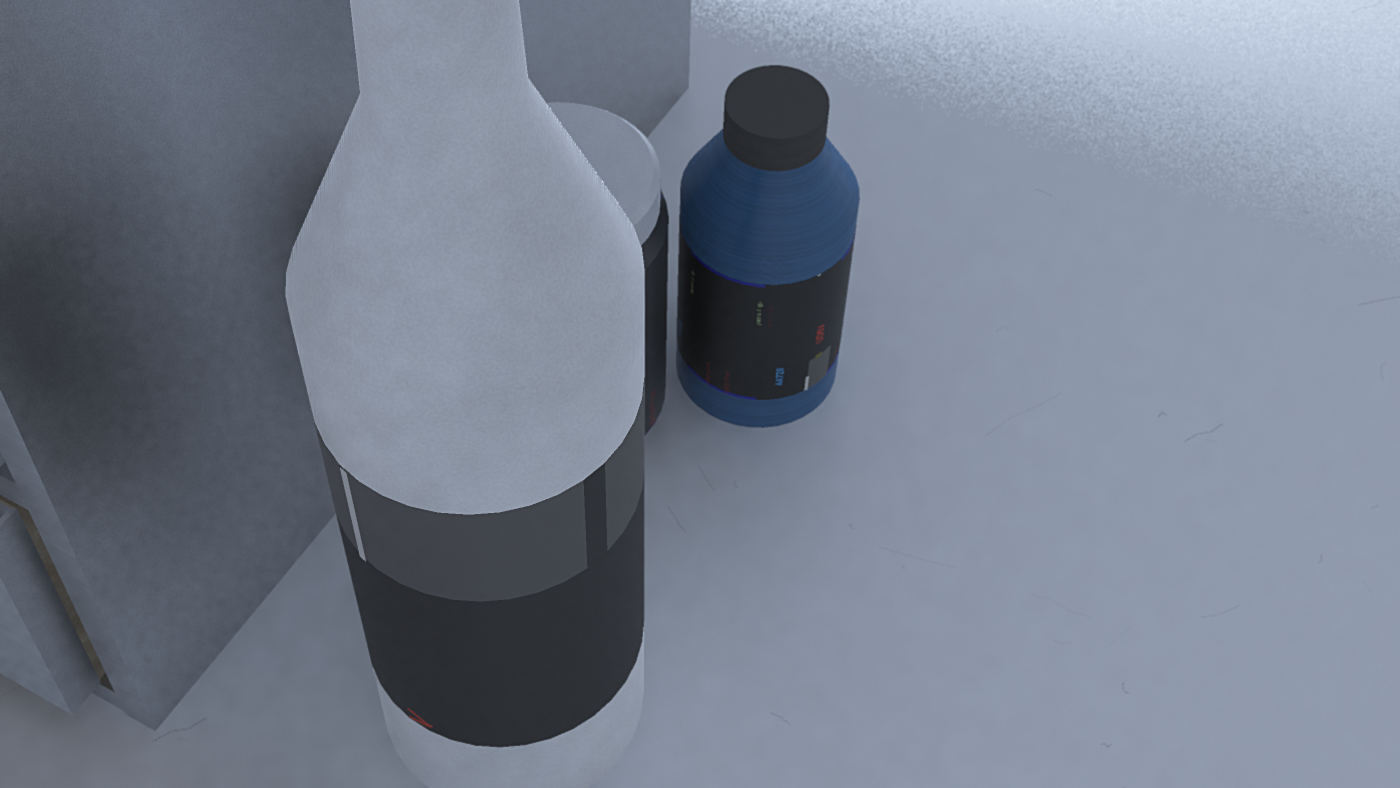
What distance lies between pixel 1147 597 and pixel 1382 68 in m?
0.273

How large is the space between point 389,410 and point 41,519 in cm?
12.7

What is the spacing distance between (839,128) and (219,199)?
0.297 meters

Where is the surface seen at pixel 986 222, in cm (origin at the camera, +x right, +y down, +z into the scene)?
(10.3, -6.1, 65.7)

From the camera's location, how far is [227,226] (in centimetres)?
45.3

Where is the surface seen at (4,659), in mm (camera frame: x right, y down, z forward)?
(-193, 74, 510)

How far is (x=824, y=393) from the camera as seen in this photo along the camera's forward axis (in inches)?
23.72

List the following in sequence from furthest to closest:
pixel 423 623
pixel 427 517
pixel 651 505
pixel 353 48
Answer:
pixel 651 505
pixel 353 48
pixel 423 623
pixel 427 517

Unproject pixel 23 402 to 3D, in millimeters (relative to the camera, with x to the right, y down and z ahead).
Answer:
(-151, 2, 409)

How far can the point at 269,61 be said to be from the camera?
1.442 ft

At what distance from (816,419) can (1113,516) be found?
0.327 feet

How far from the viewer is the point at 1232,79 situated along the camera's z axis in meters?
0.706

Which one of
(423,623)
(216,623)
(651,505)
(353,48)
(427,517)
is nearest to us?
(427,517)

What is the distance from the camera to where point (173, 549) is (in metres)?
0.494

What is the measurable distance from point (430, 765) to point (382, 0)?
0.838ft

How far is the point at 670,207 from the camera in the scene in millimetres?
657

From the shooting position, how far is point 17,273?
0.388 m

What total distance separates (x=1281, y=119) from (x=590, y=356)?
1.353 feet

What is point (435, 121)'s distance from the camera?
1.095ft

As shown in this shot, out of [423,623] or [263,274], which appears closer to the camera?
[423,623]

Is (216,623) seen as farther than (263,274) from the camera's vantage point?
Yes

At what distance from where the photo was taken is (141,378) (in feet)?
1.465

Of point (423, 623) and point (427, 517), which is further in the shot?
point (423, 623)
